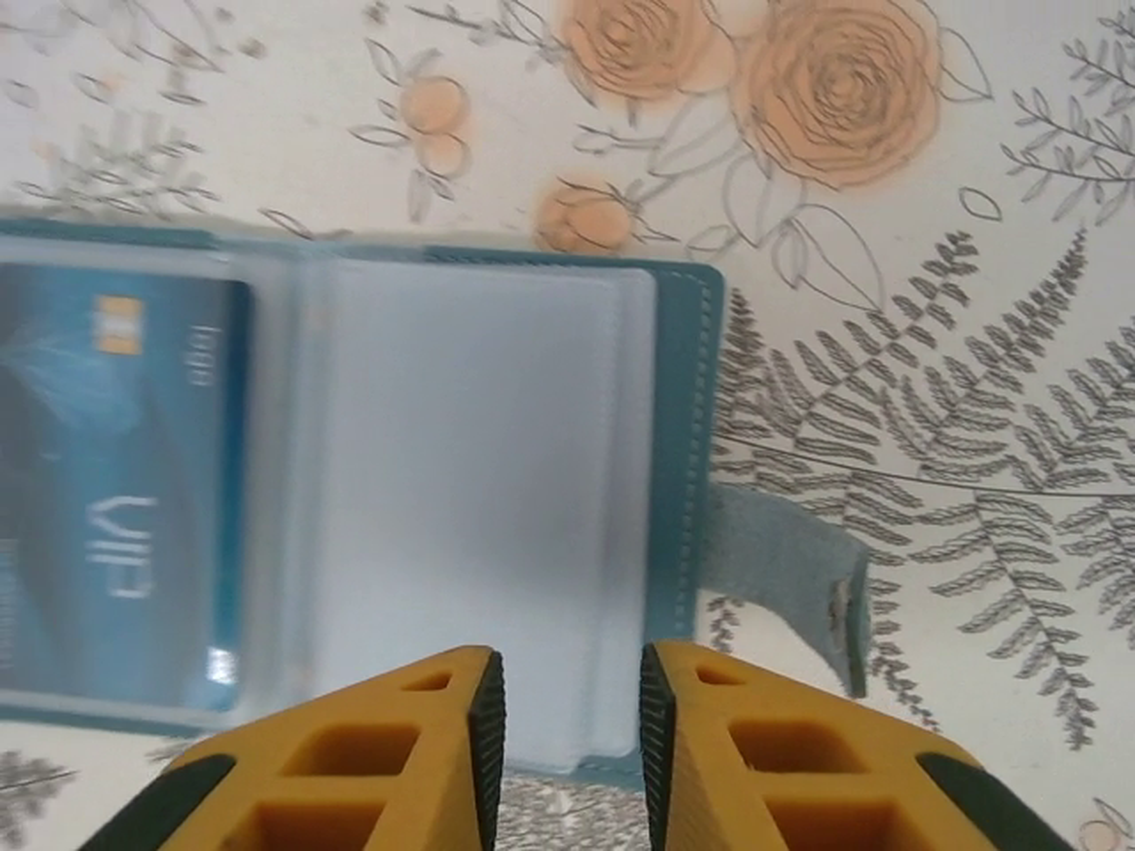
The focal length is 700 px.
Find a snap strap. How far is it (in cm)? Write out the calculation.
Position in the image: (798, 568)
Edges: (708, 511), (868, 628)
Size in the image = √((868 − 708)² + (628 − 511)²) = 198 px
True size ≈ 4.1 cm
Distance = focal length × true size / size in the image = 700 × 4.1 / 198 = 14.5 cm
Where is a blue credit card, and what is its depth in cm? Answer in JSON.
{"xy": [125, 497], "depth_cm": 13.8}
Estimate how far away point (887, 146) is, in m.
0.14
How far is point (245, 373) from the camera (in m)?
0.14
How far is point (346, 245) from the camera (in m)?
0.14
